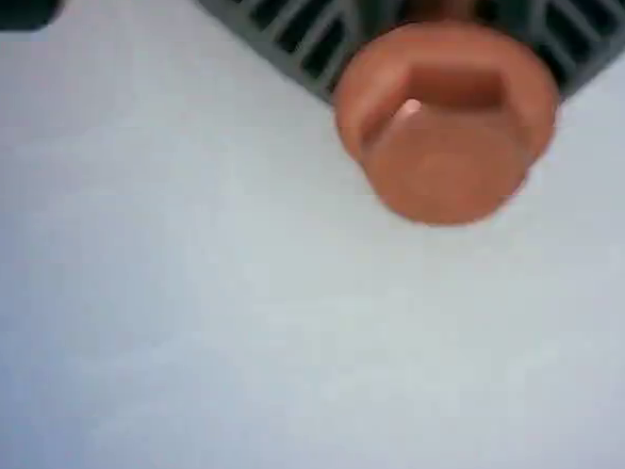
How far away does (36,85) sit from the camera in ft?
0.948

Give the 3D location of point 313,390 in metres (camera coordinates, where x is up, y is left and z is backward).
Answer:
(-0.092, -0.001, -0.285)

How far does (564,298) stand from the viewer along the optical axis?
307 mm

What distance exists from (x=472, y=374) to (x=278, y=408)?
0.119 metres

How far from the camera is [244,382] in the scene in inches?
11.07

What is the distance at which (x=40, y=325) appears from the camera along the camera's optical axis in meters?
0.275

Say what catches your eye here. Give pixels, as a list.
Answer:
- copper bolt [445,124]

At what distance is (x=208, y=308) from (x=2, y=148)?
0.498 ft

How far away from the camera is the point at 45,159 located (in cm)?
28.7

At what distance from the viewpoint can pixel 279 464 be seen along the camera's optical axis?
27.6cm

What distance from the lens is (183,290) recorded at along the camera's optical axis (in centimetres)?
28.5

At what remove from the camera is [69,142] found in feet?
0.948

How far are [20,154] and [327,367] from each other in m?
0.220

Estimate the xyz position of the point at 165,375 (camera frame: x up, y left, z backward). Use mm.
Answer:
(-80, 84, -278)

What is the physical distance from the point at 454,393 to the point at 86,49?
12.03 inches
